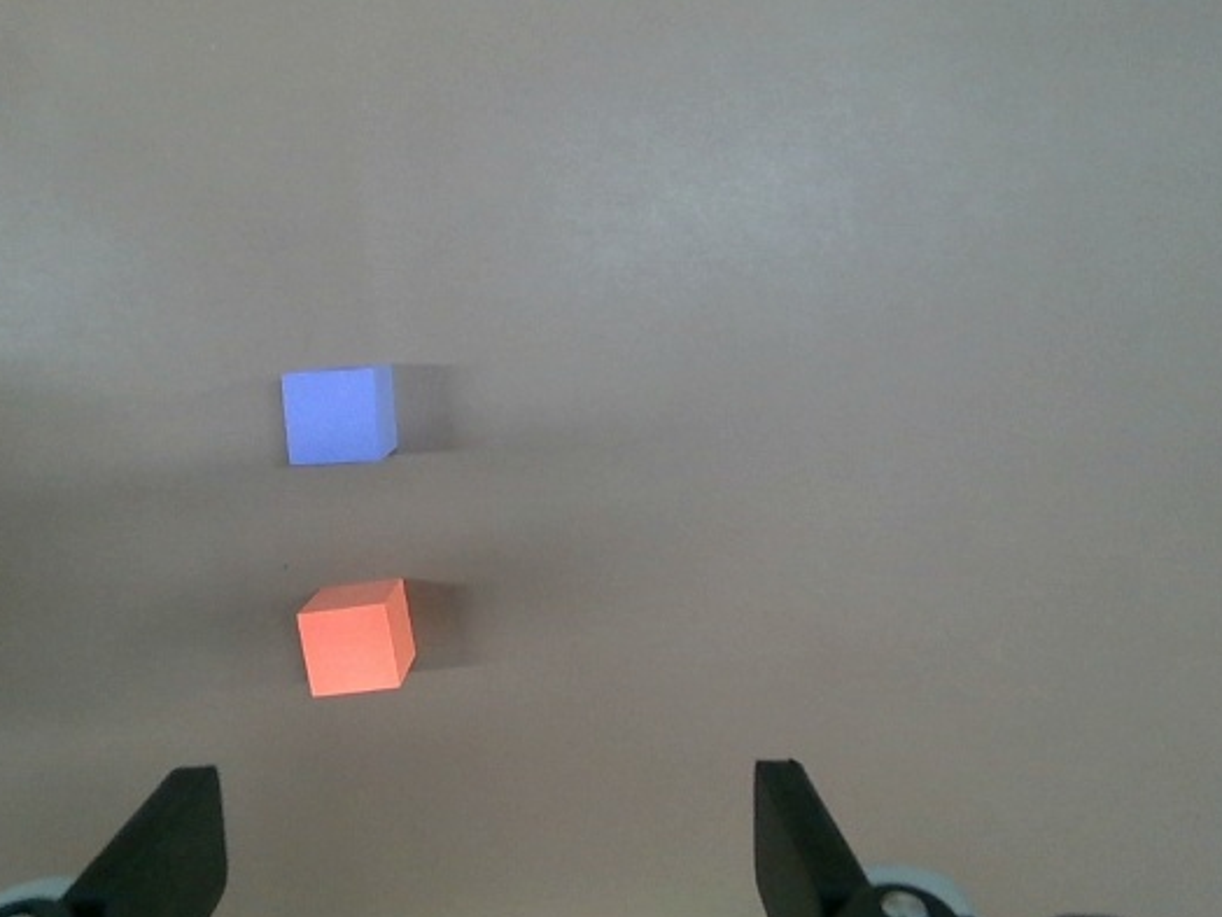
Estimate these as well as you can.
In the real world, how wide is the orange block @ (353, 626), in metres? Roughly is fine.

0.07

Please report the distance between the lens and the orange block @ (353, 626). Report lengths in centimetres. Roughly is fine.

61

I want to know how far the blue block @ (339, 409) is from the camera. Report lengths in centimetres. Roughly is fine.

58

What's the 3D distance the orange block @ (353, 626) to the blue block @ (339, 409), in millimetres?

148

